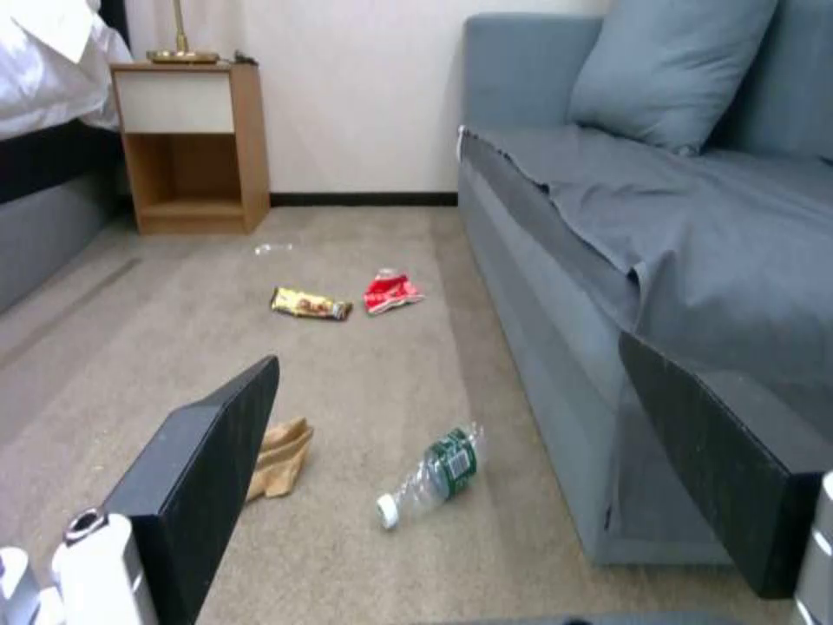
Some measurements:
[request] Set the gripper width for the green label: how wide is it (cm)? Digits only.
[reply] 5.2
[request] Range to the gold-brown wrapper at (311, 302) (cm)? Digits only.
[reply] 109.6
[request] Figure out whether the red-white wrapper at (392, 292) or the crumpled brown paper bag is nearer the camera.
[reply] crumpled brown paper bag
